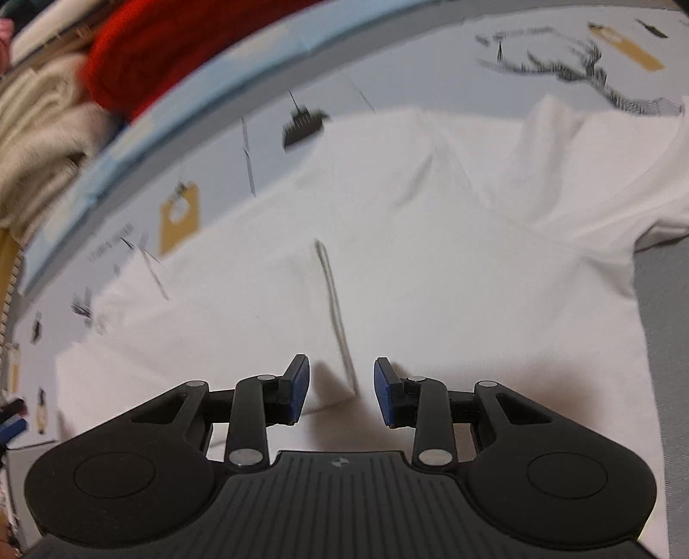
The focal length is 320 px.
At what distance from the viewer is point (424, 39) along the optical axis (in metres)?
0.29

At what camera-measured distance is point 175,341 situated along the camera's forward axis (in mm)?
247

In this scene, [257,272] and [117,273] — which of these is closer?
[257,272]

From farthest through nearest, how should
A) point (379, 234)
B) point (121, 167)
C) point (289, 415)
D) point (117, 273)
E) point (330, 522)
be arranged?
point (121, 167)
point (117, 273)
point (379, 234)
point (289, 415)
point (330, 522)

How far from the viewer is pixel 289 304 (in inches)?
8.64

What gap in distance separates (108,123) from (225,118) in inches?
16.27

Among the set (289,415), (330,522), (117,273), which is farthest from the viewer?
(117,273)

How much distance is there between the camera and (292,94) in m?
0.33

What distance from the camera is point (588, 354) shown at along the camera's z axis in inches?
5.42

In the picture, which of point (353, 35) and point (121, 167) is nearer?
point (353, 35)

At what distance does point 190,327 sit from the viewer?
0.811ft

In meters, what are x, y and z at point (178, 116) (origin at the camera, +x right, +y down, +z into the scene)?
(-0.260, -0.272, 0.409)

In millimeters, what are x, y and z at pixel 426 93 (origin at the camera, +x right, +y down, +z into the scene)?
(78, -182, 254)

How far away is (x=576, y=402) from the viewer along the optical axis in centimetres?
13.2

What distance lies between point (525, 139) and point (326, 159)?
0.546ft

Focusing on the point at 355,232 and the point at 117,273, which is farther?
the point at 117,273

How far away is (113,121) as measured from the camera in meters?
0.52

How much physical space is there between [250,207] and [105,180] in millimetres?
396

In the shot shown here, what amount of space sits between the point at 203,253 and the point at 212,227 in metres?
0.03

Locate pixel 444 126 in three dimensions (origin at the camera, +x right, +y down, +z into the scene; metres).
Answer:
(0.083, -0.132, 0.231)

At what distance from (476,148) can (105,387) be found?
419mm

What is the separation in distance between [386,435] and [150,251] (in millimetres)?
307

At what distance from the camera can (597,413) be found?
124mm
